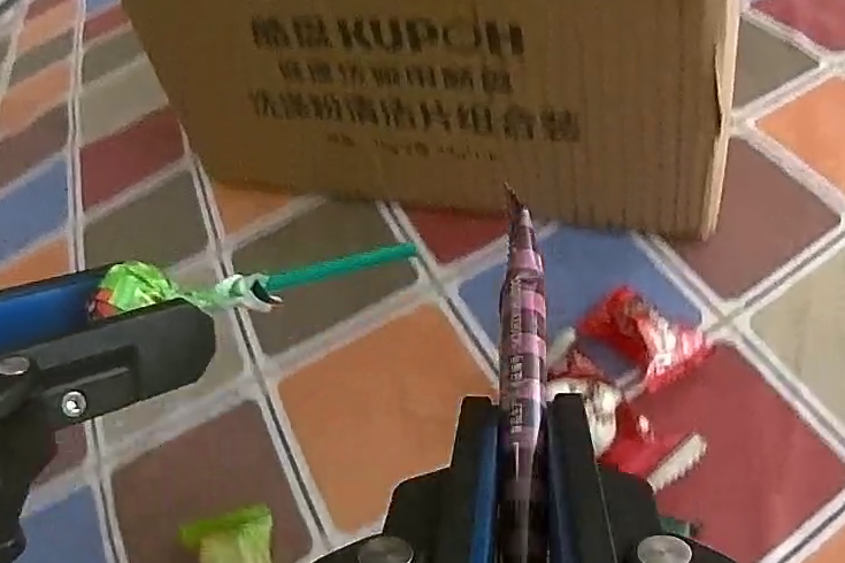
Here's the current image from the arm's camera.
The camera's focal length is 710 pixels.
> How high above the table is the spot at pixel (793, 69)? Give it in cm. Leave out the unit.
0.0
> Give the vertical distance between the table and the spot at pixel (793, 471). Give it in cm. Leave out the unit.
0.0
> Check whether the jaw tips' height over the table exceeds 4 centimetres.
Yep
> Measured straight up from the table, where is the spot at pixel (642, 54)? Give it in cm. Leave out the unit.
8.5
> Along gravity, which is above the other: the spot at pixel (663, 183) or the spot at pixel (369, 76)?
spot at pixel (369, 76)
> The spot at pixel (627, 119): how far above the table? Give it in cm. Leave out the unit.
5.9
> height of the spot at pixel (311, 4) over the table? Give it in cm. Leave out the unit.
10.1
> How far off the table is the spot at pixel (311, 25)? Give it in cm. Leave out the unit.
9.2
